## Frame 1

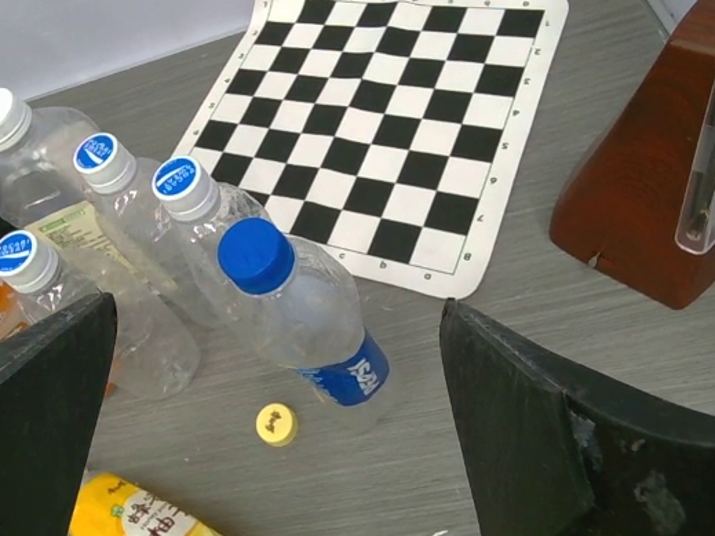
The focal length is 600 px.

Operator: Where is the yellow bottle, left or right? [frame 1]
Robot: left
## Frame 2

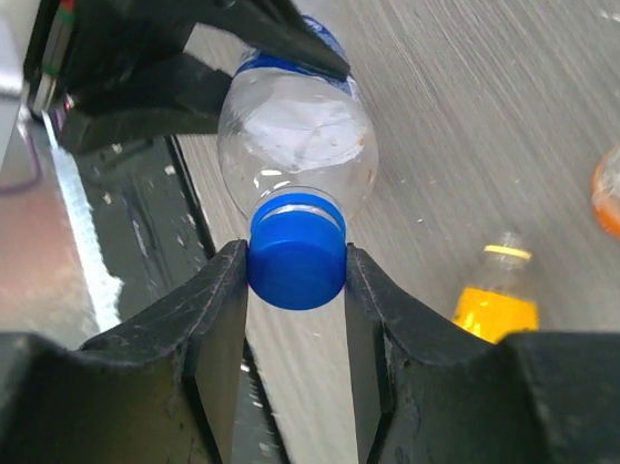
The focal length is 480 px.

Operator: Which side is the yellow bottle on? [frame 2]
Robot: right
